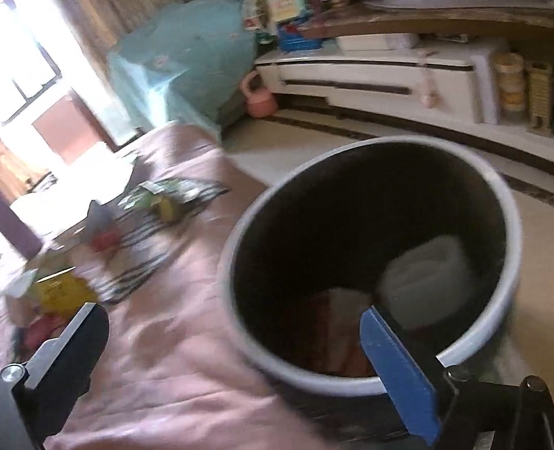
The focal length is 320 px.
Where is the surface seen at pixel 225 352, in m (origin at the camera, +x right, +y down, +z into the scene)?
(-0.032, 0.084, 0.196)

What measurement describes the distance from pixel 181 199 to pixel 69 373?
288mm

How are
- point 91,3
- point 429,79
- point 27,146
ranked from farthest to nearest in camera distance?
point 27,146 → point 91,3 → point 429,79

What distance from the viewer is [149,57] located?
61.98 inches

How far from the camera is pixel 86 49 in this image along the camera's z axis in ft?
5.852

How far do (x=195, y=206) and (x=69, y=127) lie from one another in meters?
3.711

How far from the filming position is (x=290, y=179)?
0.276 metres

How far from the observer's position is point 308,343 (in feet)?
0.848

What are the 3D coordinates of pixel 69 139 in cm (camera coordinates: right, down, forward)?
(-239.9, -101.0, 308.2)

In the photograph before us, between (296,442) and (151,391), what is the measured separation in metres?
0.117

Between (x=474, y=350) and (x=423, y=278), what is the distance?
0.129 meters

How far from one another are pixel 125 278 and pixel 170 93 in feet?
4.542

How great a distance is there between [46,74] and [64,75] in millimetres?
1435

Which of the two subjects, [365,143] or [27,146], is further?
[27,146]

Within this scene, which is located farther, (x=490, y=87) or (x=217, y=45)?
(x=217, y=45)

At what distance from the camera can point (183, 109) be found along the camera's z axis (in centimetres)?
149.5

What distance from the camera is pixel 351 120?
132.9 cm

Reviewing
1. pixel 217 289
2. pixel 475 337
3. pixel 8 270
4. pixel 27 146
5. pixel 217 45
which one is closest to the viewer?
pixel 475 337

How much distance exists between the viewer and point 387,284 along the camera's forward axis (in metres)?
0.273

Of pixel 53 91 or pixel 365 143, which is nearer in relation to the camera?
pixel 365 143

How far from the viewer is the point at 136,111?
1988 mm

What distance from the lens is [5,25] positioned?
77.50 inches

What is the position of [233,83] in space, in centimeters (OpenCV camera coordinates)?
(-21.7, -75.8, 158.4)
